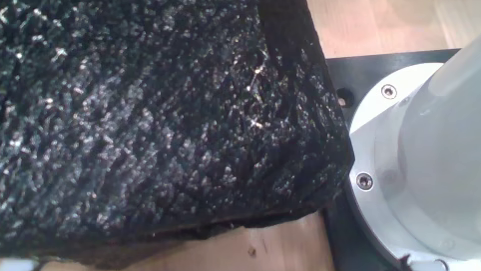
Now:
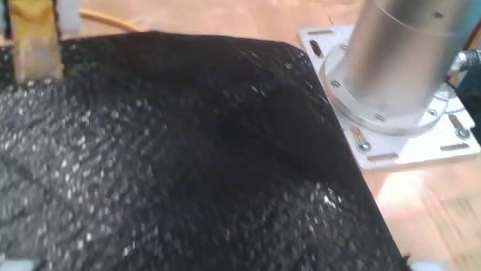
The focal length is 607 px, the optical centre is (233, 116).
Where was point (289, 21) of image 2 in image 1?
out of view
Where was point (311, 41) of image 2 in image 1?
out of view
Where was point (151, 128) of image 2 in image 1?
out of view
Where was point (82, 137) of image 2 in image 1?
out of view
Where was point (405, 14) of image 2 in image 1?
out of view
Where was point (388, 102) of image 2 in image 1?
out of view
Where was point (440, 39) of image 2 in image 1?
out of view
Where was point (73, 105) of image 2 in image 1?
out of view
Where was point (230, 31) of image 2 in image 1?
out of view
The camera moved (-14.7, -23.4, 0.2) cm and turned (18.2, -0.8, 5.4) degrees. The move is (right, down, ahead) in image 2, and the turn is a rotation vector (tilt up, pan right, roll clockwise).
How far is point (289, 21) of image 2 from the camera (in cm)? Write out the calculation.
Match in image 1: out of view, so can't triangulate
Depth by eye: about 63.7 cm
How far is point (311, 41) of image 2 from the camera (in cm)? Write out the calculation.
Match in image 1: out of view, so can't triangulate
Depth by eye: about 61.1 cm
